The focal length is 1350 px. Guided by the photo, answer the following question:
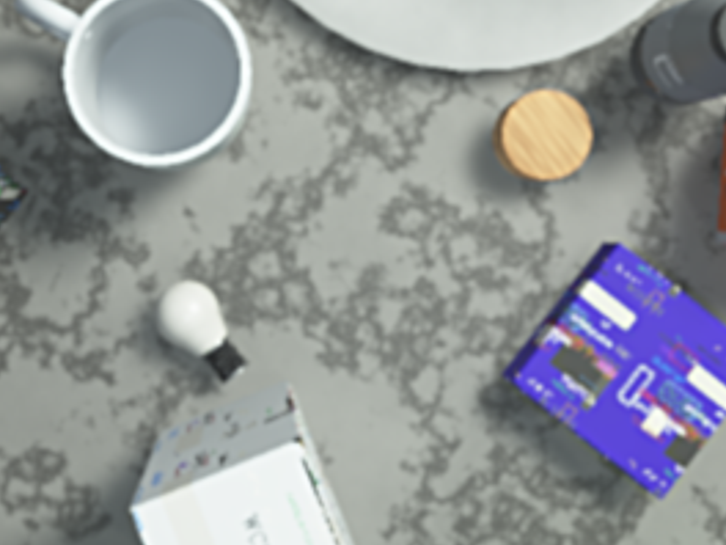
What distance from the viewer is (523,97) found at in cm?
62.5

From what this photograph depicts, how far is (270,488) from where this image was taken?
1.570ft

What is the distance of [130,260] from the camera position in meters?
0.64

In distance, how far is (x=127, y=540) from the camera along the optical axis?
0.65 meters

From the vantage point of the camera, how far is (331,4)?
629 mm

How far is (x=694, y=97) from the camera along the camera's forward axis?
61.7 cm

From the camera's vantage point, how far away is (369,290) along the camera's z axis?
2.134 feet
